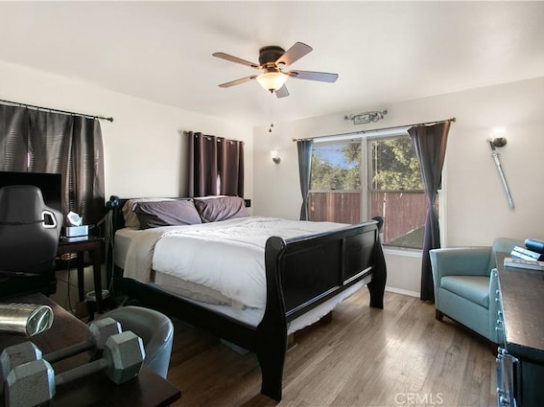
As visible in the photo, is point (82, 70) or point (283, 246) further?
point (82, 70)

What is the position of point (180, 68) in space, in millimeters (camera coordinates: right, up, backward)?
(-848, 1258, -2744)

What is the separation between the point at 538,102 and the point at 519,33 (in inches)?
46.1

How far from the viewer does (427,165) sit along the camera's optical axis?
11.4ft

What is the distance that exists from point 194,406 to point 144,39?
2.53 m

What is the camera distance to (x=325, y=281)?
2.35 meters

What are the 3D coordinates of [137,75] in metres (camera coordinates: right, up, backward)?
(-1.32, 1.26, -2.90)

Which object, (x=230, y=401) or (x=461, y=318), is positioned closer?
(x=230, y=401)

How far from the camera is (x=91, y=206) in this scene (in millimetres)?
3168

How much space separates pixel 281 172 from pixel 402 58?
2.65 m

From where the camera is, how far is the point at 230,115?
4.46 metres

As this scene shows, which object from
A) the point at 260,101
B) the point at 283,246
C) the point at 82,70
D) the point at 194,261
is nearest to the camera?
the point at 283,246

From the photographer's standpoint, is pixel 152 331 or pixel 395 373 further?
pixel 395 373

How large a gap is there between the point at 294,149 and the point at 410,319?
9.46ft

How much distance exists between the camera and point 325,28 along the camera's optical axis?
6.77ft

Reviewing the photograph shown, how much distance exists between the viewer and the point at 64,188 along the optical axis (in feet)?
9.76

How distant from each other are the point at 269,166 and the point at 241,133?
0.73 m

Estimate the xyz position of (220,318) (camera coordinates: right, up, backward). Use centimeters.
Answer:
(-37, -82, -210)

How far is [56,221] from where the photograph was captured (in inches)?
87.9

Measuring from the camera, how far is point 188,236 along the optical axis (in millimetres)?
2534

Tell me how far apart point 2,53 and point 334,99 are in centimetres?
321

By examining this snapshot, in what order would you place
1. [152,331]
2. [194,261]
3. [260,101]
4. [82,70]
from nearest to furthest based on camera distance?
[152,331]
[194,261]
[82,70]
[260,101]

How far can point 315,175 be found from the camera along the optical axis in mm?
4630
